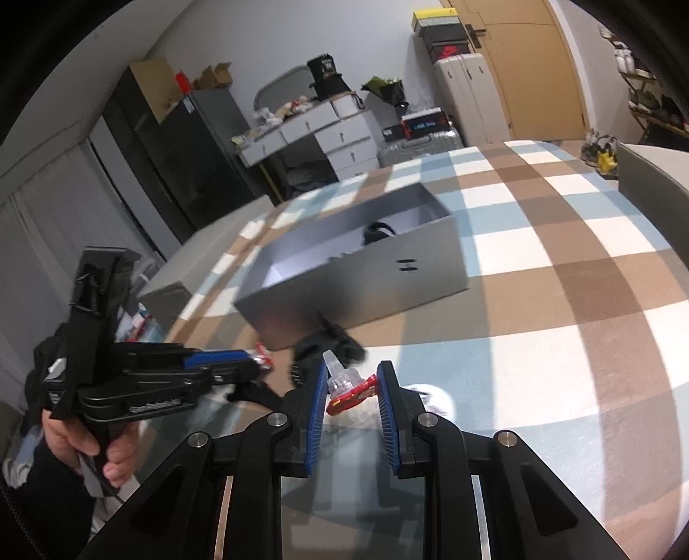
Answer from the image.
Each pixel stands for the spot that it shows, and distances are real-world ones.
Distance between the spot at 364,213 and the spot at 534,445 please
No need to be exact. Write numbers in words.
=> twenty-four centimetres
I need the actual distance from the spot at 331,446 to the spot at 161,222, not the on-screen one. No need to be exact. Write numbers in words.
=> three hundred thirteen centimetres
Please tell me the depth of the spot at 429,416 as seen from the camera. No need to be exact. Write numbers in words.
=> eight centimetres
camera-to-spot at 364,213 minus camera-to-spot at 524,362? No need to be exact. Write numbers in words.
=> twelve centimetres
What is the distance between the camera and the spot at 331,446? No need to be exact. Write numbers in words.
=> fifteen centimetres
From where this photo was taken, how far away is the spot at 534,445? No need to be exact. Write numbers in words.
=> ten centimetres
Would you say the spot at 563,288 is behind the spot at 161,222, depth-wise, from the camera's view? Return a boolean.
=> false
